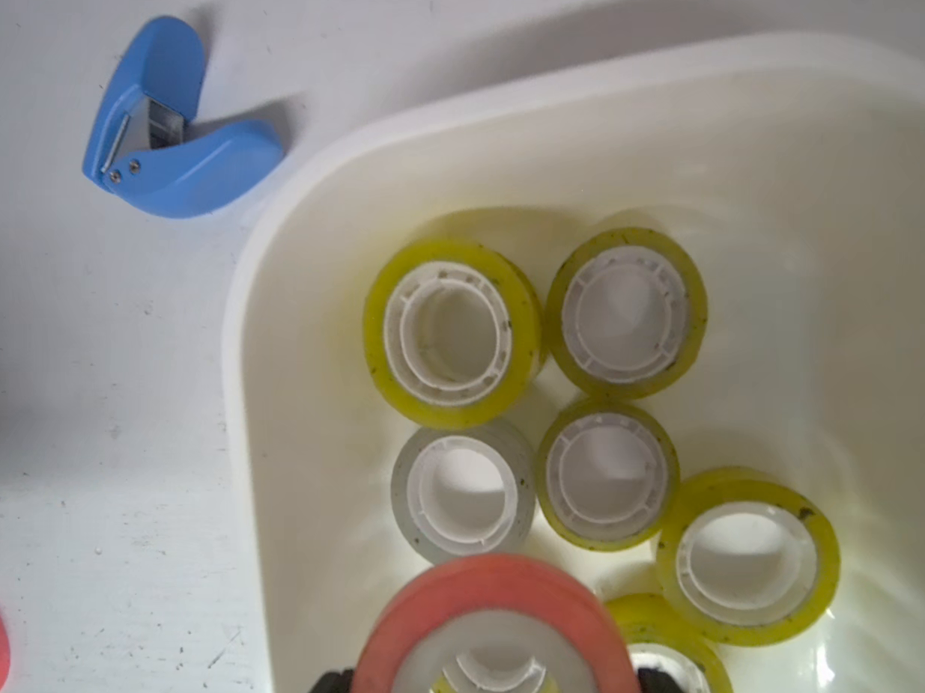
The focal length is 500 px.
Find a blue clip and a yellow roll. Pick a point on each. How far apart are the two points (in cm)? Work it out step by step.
Blue clip: pixel (176, 178), depth ≈ 16.6 cm
Yellow roll: pixel (755, 614), depth ≈ 14.5 cm
Offset in the image plane ≈ 22.0 cm
Depth offset = 16.6 - 14.5 = 2.1 cm
Distance = √(offset in the image plane² + depth offset²) = √(22.0² + 2.1²) = 22.1 cm
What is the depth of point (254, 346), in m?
0.12
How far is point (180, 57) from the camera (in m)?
0.17
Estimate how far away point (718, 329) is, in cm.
15.6
